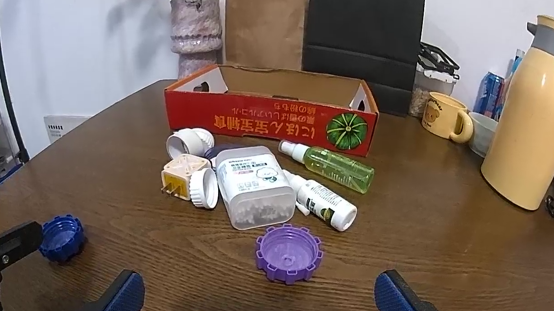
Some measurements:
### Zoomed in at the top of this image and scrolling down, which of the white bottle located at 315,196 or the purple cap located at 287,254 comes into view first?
The white bottle.

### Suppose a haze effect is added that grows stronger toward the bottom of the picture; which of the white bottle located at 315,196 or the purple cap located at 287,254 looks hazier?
The purple cap.

